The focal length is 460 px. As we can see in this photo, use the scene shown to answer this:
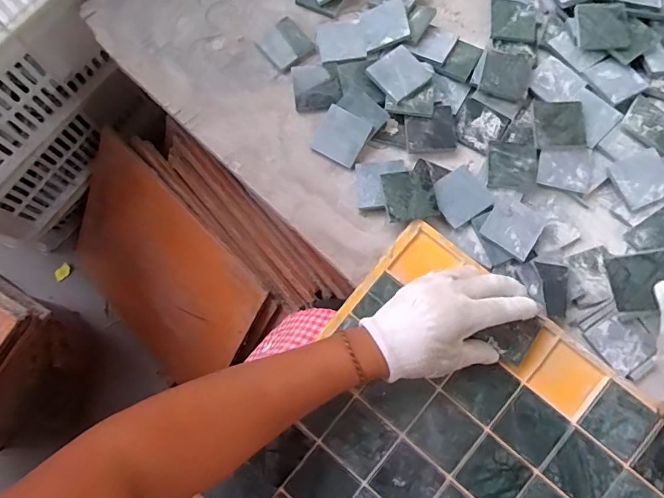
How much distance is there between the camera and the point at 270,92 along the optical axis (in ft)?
1.619

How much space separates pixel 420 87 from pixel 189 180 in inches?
13.88

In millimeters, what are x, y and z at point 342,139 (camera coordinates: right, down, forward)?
(11, -111, 470)

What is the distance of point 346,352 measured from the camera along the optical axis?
36.5cm

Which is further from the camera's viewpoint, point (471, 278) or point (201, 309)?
point (201, 309)

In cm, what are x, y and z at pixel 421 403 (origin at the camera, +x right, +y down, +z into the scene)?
(8.0, 13.7, 41.1)

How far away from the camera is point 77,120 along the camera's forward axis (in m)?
0.690

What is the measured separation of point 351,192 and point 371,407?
207mm

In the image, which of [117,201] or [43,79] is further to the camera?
[117,201]

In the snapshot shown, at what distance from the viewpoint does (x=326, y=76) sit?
49.1 centimetres

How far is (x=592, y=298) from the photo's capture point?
43.1 centimetres

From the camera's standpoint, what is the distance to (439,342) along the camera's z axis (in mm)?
363

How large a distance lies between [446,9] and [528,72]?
12.1cm

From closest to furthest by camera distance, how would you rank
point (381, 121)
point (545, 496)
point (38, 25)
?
point (545, 496)
point (381, 121)
point (38, 25)

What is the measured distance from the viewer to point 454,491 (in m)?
0.394

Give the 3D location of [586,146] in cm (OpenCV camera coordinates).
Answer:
(25.2, -10.1, 45.9)

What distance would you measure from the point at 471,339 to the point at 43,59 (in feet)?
1.965

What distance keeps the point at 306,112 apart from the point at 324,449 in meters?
0.330

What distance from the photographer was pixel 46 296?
0.859 metres

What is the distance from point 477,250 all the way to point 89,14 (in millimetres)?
472

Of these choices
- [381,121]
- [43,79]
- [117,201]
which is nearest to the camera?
[381,121]

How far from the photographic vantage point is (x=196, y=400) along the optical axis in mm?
326

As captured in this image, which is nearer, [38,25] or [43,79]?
[38,25]
